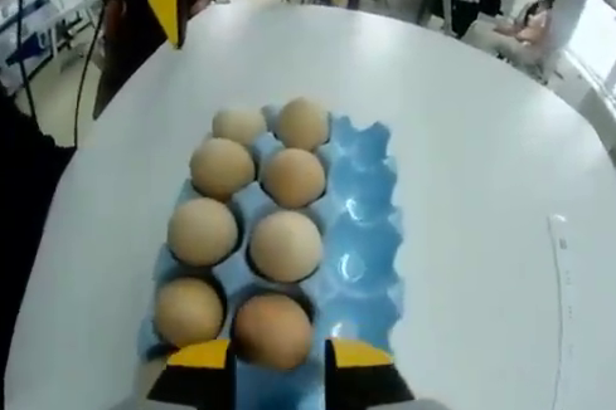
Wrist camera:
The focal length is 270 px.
Q: Quick check: width of the tan egg @ x=292, y=174? A rough figure will do.
A: 4 centimeters
Q: I'm wondering whether the smooth brown egg @ x=222, y=165 is less wide than 2 centimeters.
A: no
Q: Find the distance between the tan egg @ x=292, y=174 and the camera. A rough figure will do.
A: 15 centimeters
